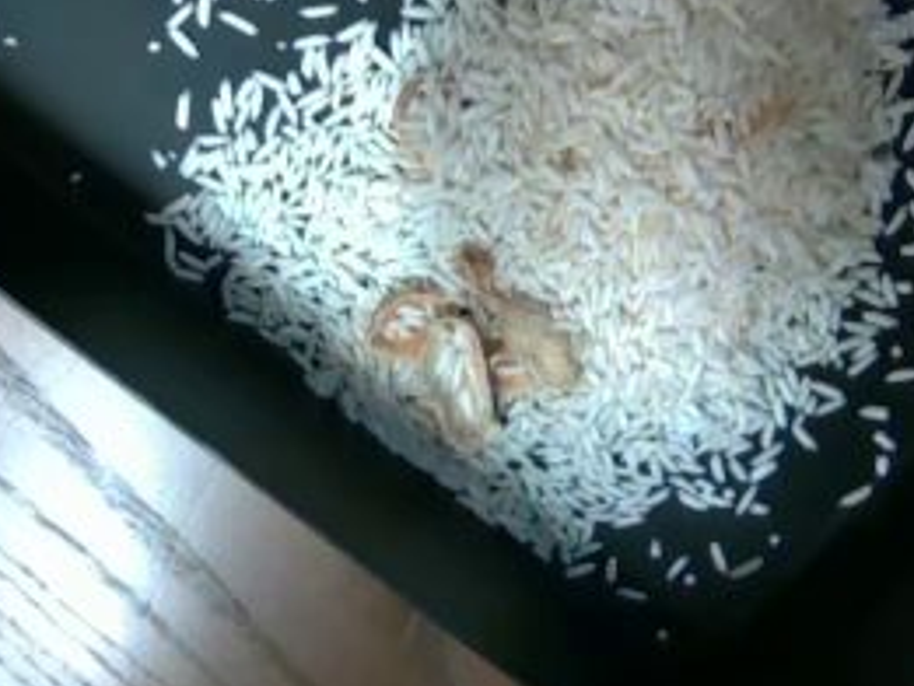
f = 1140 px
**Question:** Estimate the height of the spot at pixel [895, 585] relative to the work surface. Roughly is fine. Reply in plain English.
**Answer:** Its height is 0.02 m.

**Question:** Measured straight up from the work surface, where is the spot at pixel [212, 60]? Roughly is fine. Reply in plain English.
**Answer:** Its height is 0.00 m.

